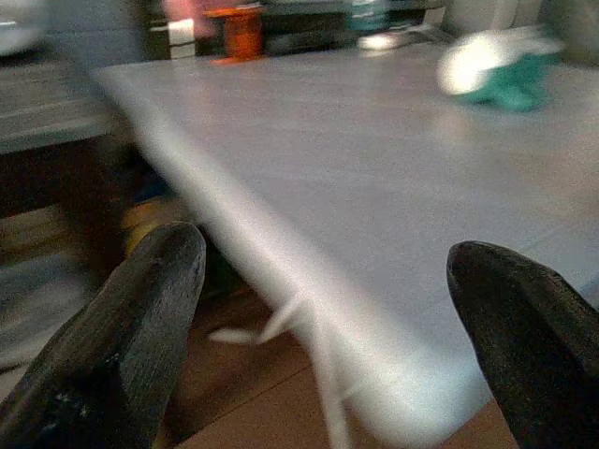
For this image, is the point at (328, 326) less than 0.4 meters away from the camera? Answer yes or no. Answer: yes
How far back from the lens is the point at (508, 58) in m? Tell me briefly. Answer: About 0.392 meters.
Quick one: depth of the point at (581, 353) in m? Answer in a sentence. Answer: It's 0.060 meters away.
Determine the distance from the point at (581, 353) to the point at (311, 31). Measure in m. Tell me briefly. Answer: 0.844 meters
